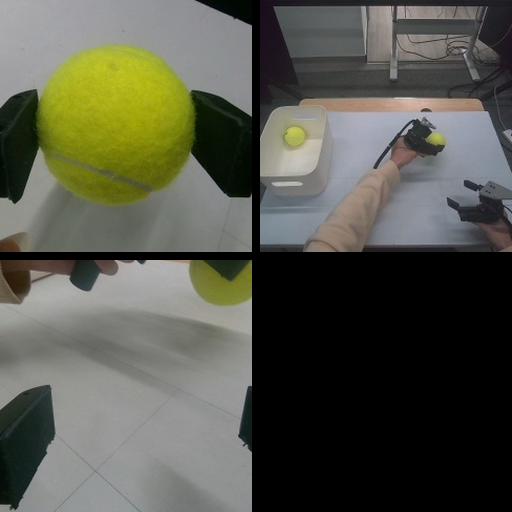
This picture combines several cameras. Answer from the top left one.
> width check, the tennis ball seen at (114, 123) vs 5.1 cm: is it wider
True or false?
true
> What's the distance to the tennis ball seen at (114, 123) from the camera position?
about 8.4 cm
